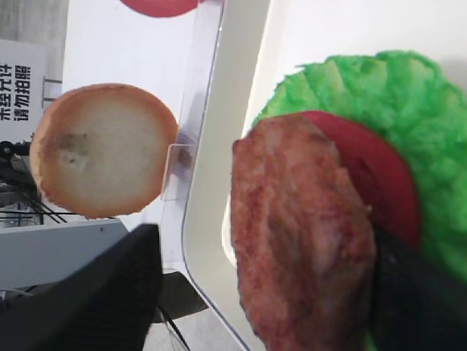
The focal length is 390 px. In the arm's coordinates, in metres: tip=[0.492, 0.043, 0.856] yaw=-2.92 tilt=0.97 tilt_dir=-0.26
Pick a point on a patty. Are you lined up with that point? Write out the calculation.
Patty: pixel (302, 245)
Where the gripper would land if it went straight down: (258, 248)
Gap right in the image ≈ 0.022 m
Gap up in the image ≈ 0.004 m
Image right, in the arm's axes = (cos(yaw), sin(yaw)) = (cos(-2.92), sin(-2.92)) = (-0.976, -0.220)
Image up, in the arm's axes = (-sin(yaw), cos(yaw)) = (0.220, -0.976)
Move = gap right × image right + gap up × image up = 0.022 × (-0.976, -0.220) + 0.004 × (0.220, -0.976) = (-0.021, -0.009) m
Target = tip + move = (0.492, 0.043) + (-0.021, -0.009) = (0.471, 0.034) m
Length of the move = √((-0.021)² + (-0.009)²) = 0.023 m
Lined up (within 0.02 m)? 0.023 ≥ 0.02, so no
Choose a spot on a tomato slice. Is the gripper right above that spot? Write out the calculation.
Tomato slice: pixel (386, 188)
Where the gripper would land if it went straight down: (258, 248)
Gap right in the image ≈ 0.025 m
Gap up in the image ≈ 0.019 m
Image right, in the arm's axes = (cos(yaw), sin(yaw)) = (cos(-2.92), sin(-2.92)) = (-0.976, -0.220)
Image up, in the arm's axes = (-sin(yaw), cos(yaw)) = (0.220, -0.976)
Move = gap right × image right + gap up × image up = 0.025 × (-0.976, -0.220) + 0.019 × (0.220, -0.976) = (-0.020, -0.024) m
Target = tip + move = (0.492, 0.043) + (-0.020, -0.024) = (0.472, 0.019) m
Length of the move = √((-0.020)² + (-0.024)²) = 0.031 m
Lined up (within 0.02 m)? 0.031 ≥ 0.02, so no
